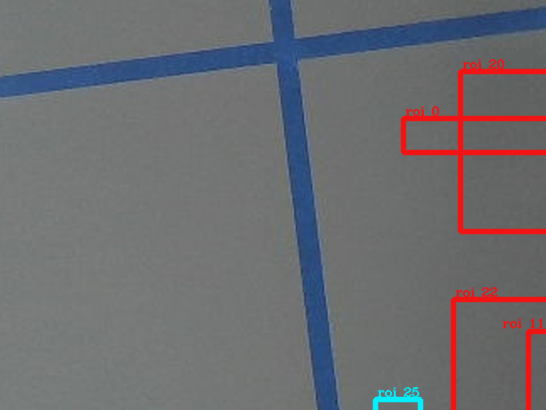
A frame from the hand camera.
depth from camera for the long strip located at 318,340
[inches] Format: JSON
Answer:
{"result_in": 14.1}
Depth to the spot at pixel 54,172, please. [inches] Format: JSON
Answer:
{"result_in": 14.2}
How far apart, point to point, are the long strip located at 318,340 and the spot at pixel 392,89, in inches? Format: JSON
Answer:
{"result_in": 4.7}
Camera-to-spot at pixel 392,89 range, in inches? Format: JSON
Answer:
{"result_in": 14.4}
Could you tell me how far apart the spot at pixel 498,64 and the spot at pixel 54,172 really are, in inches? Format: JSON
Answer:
{"result_in": 8.3}
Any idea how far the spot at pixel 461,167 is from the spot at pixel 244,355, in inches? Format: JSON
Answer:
{"result_in": 5.2}
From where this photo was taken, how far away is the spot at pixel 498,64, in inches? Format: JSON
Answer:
{"result_in": 14.4}
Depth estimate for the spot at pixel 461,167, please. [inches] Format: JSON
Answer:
{"result_in": 14.4}
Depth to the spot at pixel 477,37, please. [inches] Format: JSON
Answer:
{"result_in": 14.5}
